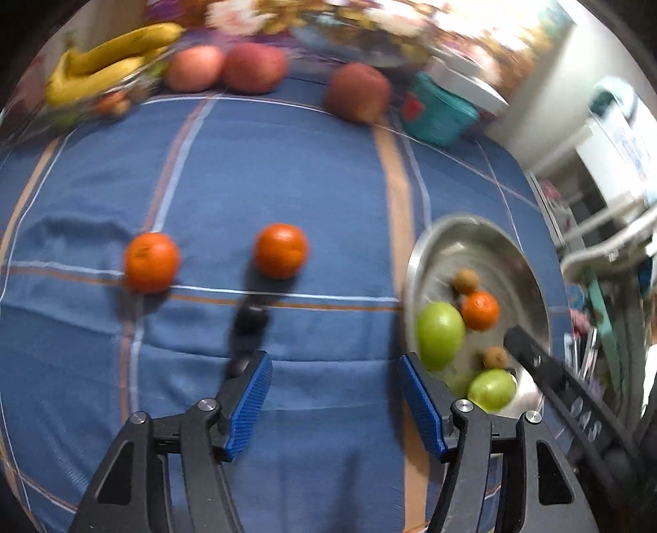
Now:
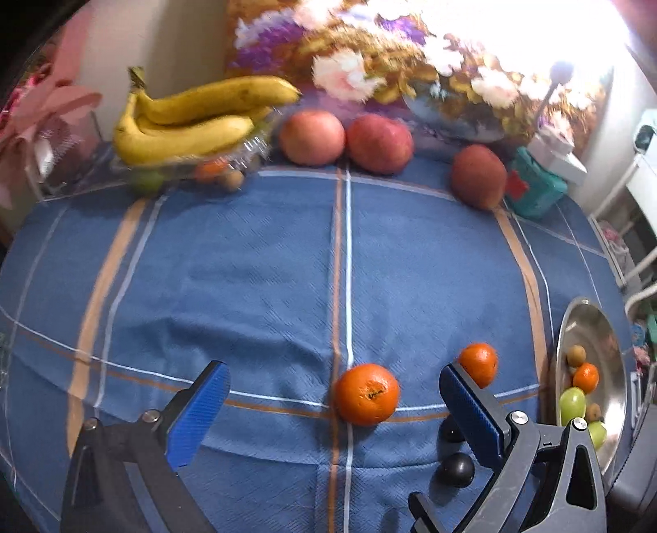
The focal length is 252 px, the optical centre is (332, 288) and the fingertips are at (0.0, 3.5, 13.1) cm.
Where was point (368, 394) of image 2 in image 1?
[137, 252]
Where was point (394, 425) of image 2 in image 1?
[182, 304]
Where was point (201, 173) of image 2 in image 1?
[98, 107]
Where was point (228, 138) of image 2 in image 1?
[118, 76]
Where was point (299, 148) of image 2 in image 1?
[178, 77]
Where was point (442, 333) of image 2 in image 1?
[254, 219]
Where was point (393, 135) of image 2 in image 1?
[260, 55]
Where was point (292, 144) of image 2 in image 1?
[174, 76]
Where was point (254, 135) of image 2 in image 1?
[139, 71]
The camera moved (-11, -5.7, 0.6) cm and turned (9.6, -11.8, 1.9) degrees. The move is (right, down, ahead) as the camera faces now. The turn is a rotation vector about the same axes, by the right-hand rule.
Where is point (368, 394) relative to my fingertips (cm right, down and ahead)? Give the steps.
Match in image 1: (137, 252)
Lens distortion: too large to triangulate
Depth ~ 13.4 cm
Right of the camera ~ 2.1 cm
Down from the camera ~ 6.1 cm
Offset = (right, down, depth) - fingertips = (2.1, 6.1, 13.4) - (0.0, 3.5, 13.1) = (2.1, 2.6, 0.3) cm
Between the fingers? no
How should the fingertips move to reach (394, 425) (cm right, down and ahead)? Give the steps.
Match in image 1: (182, 304)
Lens distortion: too large to triangulate
Depth ~ 15.3 cm
Right of the camera ~ 4.3 cm
Down from the camera ~ 9.6 cm
Offset = (right, down, depth) - fingertips = (4.3, 9.6, 15.3) - (0.0, 3.5, 13.1) = (4.3, 6.1, 2.2) cm
Between the fingers? no
